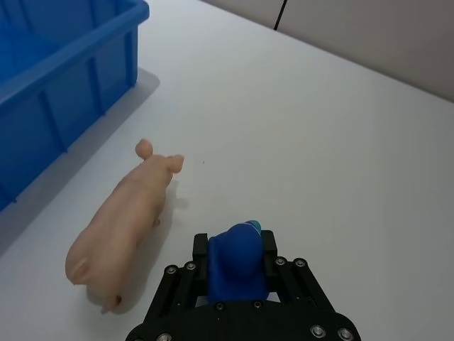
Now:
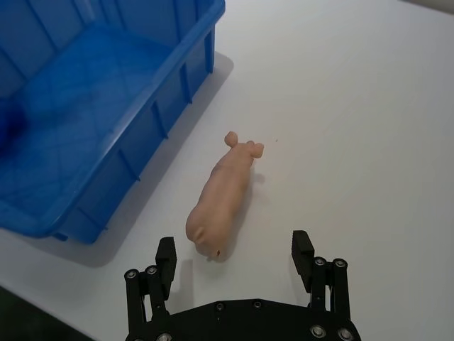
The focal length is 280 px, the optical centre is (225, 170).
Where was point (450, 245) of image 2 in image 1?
[387, 277]
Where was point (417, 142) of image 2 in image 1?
[347, 171]
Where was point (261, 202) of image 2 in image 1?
[181, 232]
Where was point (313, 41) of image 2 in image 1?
[244, 71]
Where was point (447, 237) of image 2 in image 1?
[384, 268]
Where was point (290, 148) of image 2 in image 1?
[218, 171]
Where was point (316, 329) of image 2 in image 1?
on the gripper
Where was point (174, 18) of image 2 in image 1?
[91, 22]
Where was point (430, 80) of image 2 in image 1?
[352, 116]
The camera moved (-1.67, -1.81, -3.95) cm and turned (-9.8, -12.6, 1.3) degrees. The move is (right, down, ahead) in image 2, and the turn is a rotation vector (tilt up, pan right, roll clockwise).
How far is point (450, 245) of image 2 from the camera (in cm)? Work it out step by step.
In image 1: (387, 277)
Lens distortion: small
Without the rotation = (387, 277) rotated by (9.8, 12.6, -1.3) degrees = (473, 233)
Shift in x = 473 - 450 = 23 px
Pixels from centre = 473 - 225 = 248 px
Depth = (focal length · move right - pixels from centre · move ahead) / shift = (280 · (-1.67) - 248 · (-3.95)) / 23 = (-467.6 - (-979.6)) / 23 = 512 / 23 = 22.3 cm
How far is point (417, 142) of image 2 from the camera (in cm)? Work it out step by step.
In image 1: (347, 171)
Lens distortion: small
Without the rotation = (347, 171) rotated by (9.8, 12.6, -1.3) degrees = (432, 115)
Shift in y = 115 - 142 = -27 px
Pixels from centre = 115 - 170 = -55 px
Depth = (focal length · move down - pixels from centre · move ahead) / shift = (280 · (-1.81) - (-55) · (-3.95)) / (-27) = (-506.8 - 217.25) / (-27) = -724.05 / (-27) = 26.8 cm
